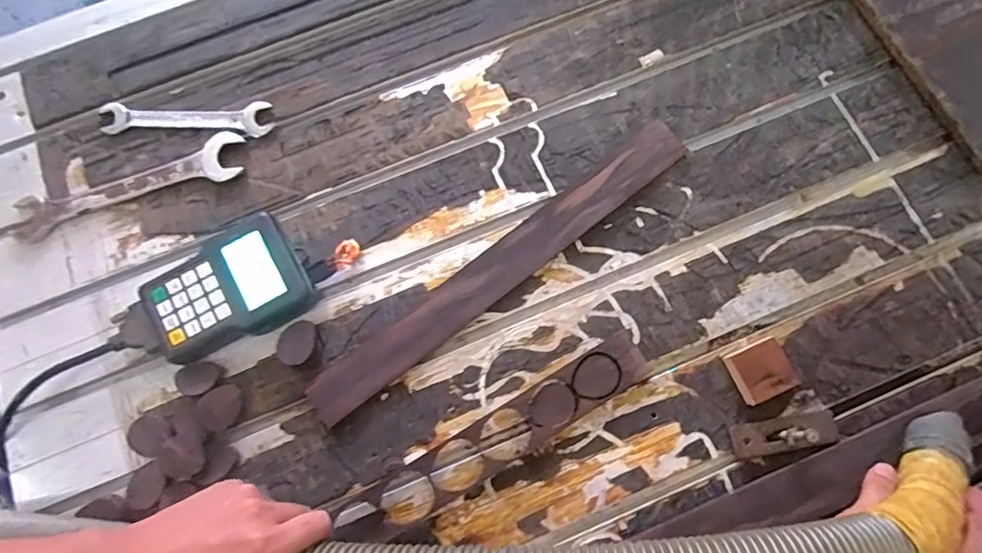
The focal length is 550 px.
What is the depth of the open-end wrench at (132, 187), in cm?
59.1
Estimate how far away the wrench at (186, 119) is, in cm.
61.2
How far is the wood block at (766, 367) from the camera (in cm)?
51.6
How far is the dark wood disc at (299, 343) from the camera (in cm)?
53.3
